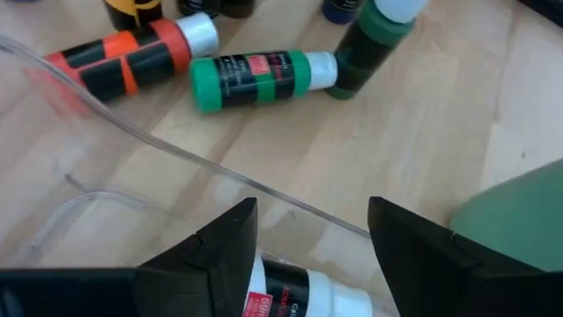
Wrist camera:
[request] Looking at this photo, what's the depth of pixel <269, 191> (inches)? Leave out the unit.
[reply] 7.6
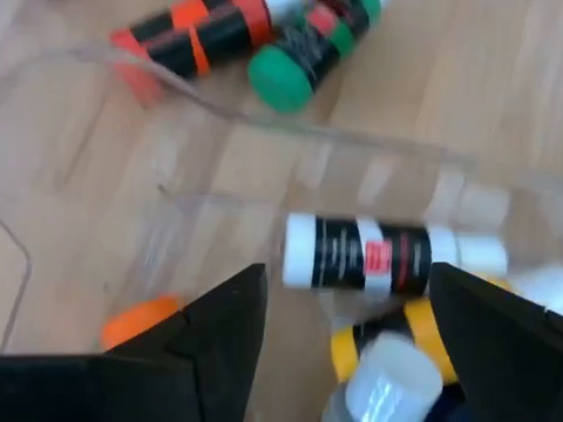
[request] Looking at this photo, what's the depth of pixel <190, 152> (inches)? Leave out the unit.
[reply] 7.9
